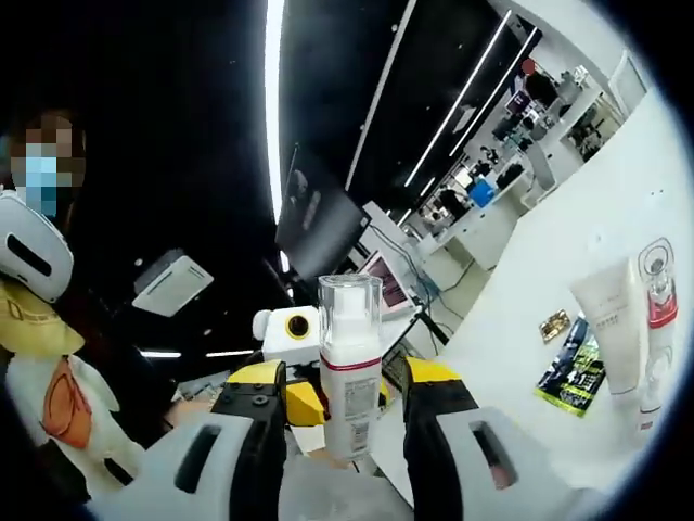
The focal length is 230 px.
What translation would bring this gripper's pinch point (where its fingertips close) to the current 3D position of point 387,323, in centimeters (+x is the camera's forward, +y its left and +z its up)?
(74.5, -16.1, -19.2)

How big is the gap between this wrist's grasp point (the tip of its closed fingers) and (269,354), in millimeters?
128

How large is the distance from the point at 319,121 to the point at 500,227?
251.1 cm

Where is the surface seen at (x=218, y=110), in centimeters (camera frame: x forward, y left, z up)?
(144.1, 108.7, 131.0)

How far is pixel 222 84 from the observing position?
49.52 inches

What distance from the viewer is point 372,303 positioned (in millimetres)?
99

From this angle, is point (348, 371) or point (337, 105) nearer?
point (348, 371)

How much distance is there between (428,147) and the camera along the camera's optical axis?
4.597 meters

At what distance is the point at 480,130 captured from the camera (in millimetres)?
4161

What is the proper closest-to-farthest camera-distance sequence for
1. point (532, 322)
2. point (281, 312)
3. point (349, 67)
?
point (281, 312) → point (532, 322) → point (349, 67)

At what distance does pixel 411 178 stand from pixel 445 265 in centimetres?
281.4

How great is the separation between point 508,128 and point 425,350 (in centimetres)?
497.5

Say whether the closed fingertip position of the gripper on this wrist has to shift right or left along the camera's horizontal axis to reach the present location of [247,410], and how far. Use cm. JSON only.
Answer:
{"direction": "left", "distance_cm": 4.5}

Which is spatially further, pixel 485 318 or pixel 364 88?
pixel 364 88

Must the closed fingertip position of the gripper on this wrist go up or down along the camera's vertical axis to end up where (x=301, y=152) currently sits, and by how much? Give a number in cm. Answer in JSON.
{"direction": "up", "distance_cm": 40.7}

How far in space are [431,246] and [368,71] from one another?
9.579ft

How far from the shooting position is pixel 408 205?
18.324 feet

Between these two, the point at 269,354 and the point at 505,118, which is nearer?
the point at 269,354

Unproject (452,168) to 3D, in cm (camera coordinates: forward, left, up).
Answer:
(524.5, -288.5, 246.1)

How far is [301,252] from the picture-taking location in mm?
998

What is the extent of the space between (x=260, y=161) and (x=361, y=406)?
2634 millimetres

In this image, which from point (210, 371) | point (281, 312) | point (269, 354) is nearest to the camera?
point (269, 354)

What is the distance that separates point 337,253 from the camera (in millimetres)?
796

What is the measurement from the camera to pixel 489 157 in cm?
430.8

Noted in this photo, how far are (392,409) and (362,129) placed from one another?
10.847 feet

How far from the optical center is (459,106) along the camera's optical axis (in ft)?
12.833

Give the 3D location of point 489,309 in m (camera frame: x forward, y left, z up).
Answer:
(0.568, -0.429, -0.143)
